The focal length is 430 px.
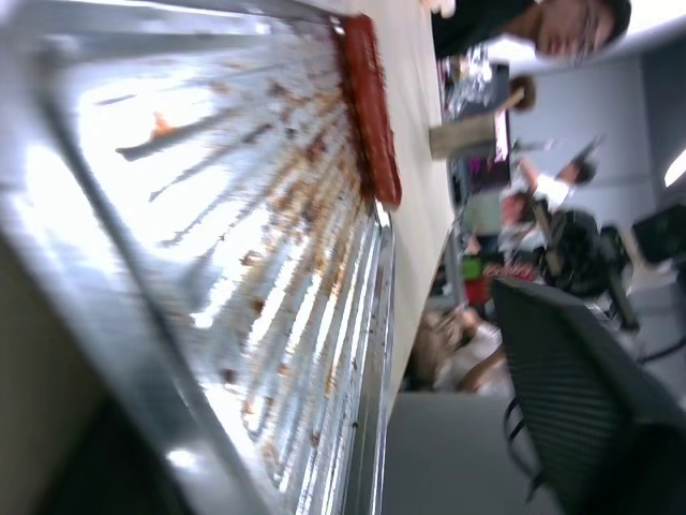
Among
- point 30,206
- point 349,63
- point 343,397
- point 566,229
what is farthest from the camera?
point 566,229

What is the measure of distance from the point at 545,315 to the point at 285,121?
3.48 inches

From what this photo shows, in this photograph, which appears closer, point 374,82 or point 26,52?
point 26,52

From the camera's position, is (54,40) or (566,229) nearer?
(54,40)

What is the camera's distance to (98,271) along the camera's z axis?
0.065 m

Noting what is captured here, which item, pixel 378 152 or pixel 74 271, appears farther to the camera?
pixel 378 152

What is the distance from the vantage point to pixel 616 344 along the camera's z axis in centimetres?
6.6

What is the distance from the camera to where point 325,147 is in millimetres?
157

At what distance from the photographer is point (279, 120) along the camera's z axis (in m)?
0.121

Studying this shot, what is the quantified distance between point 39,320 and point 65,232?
0.51 inches

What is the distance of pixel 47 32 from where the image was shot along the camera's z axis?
0.061m

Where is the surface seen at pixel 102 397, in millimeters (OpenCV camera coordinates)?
(-37, 21, 65)

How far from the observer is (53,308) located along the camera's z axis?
0.060 meters

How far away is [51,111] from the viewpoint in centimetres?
6.0

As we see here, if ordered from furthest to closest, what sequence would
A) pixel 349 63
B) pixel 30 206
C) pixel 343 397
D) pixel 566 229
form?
pixel 566 229 > pixel 349 63 > pixel 343 397 > pixel 30 206

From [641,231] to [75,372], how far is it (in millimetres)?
414

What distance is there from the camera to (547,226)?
0.380 metres

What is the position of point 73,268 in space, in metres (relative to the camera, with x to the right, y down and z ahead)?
(-0.040, 0.001, 0.062)

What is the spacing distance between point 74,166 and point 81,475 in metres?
0.044

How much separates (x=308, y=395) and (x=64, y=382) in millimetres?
66

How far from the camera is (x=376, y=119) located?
215 millimetres

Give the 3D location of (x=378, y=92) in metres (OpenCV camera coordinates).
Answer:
(0.018, -0.084, 0.213)

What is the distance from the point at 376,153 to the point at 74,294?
17.8 cm
